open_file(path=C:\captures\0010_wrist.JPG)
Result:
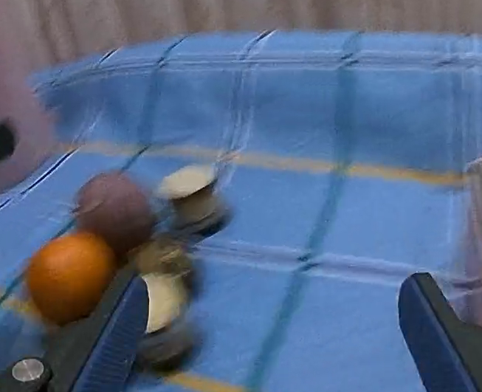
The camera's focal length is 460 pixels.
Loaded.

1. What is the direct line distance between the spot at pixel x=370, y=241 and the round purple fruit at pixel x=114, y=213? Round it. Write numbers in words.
Thirteen centimetres.
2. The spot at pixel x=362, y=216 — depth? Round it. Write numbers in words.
Twenty-five centimetres.
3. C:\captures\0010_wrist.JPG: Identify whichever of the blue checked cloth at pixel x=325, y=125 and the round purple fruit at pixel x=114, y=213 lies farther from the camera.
The blue checked cloth.
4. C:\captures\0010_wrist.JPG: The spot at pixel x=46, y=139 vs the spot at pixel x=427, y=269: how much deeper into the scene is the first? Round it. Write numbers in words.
Eighteen centimetres.
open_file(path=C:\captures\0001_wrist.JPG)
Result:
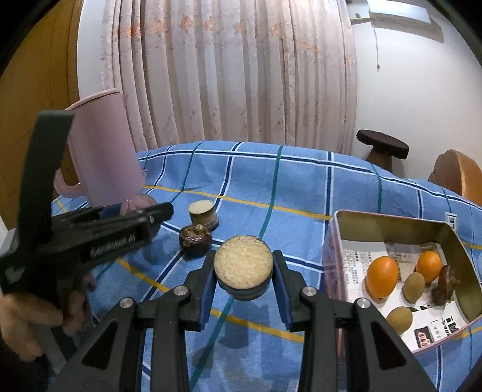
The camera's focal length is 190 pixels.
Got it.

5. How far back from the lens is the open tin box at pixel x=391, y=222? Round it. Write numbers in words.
Sixteen centimetres.
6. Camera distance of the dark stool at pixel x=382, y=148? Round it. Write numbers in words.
One hundred thirty-three centimetres.
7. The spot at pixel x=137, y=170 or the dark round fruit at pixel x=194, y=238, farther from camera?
The spot at pixel x=137, y=170.
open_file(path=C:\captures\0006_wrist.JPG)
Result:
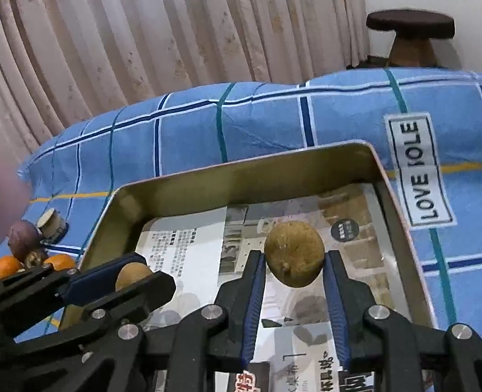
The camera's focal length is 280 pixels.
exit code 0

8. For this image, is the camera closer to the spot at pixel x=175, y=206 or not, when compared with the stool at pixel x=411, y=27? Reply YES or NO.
YES.
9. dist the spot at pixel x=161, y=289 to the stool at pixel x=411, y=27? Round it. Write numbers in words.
One hundred eighty-one centimetres.
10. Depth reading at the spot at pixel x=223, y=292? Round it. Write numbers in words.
Nine centimetres.
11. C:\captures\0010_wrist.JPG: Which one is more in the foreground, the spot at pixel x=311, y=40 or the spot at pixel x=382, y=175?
The spot at pixel x=382, y=175.
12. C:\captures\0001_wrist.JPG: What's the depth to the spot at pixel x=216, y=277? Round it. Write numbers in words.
Ten centimetres.
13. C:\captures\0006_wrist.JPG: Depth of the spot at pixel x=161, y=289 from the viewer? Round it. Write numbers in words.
Fourteen centimetres.
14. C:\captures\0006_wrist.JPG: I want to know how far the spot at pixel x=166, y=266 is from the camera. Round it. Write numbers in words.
Twenty centimetres.
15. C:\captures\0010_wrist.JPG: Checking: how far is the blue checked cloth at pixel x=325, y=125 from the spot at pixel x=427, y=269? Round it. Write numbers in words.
Twelve centimetres.
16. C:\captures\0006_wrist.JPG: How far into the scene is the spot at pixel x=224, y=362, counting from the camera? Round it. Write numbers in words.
Seven centimetres.
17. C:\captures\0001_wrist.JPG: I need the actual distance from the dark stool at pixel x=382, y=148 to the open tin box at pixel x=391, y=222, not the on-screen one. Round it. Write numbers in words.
One hundred seventy-six centimetres.
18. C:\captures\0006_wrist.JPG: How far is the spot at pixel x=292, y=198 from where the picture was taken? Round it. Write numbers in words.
Twenty-one centimetres.
